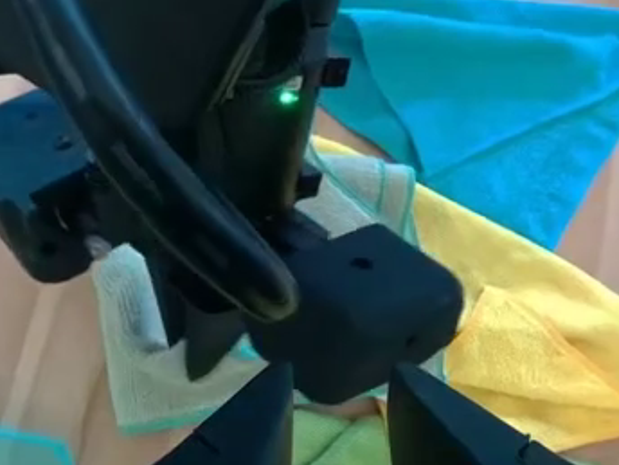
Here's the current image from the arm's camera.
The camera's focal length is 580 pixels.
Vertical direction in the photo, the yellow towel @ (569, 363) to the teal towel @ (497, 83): up.
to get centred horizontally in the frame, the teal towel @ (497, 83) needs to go left.
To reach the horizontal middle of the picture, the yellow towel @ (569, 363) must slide left.
